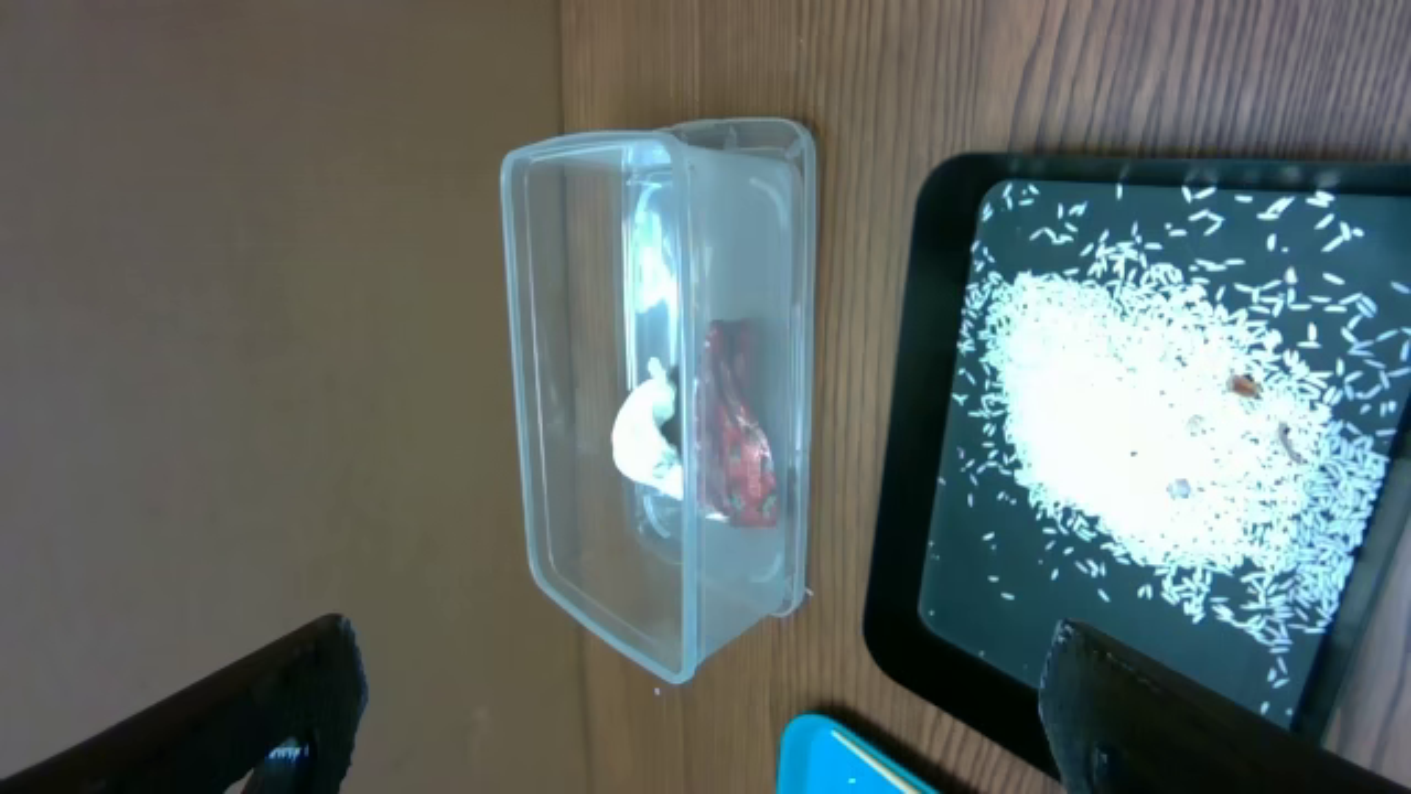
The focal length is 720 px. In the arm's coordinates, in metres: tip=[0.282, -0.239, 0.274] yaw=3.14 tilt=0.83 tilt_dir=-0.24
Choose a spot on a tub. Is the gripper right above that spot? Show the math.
Tub: pixel (554, 331)
Going straight down, the gripper lands at: (1221, 361)
Gap right in the image: about -0.385 m
Gap up in the image: about -0.030 m (measured parallel to the ground, though from here the point appears above the landing spot)
Image right, in the arm's axes = (cos(yaw), sin(yaw)) = (cos(3.14), sin(3.14)) = (-1.000, 0.002)
Image up, in the arm's axes = (-sin(yaw), cos(yaw)) = (-0.002, -1.000)
Move = gap right * image right + gap up * image up = -0.385 * (-1.000, 0.002) + (-0.030) * (-0.002, -1.000) = (0.385, 0.029) m
Target = tip + move = (0.282, -0.239) + (0.385, 0.029) = (0.667, -0.210) m
Distance to move = sqrt(0.385^2 + 0.029^2) = 0.386 m
Lined up (within 0.02 m)? 0.386 >= 0.02, so no
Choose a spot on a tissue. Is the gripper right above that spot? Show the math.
Tissue: pixel (644, 433)
Going straight down, the gripper lands at: (1221, 361)
Gap right in the image: about -0.335 m
Gap up in the image: about -0.104 m
Image right, in the arm's axes = (cos(yaw), sin(yaw)) = (cos(3.14), sin(3.14)) = (-1.000, 0.002)
Image up, in the arm's axes = (-sin(yaw), cos(yaw)) = (-0.002, -1.000)
Move = gap right * image right + gap up * image up = -0.335 * (-1.000, 0.002) + (-0.104) * (-0.002, -1.000) = (0.335, 0.103) m
Target = tip + move = (0.282, -0.239) + (0.335, 0.103) = (0.617, -0.136) m
Distance to move = sqrt(0.335^2 + 0.103^2) = 0.350 m
Lined up (within 0.02 m)? 0.350 >= 0.02, so no
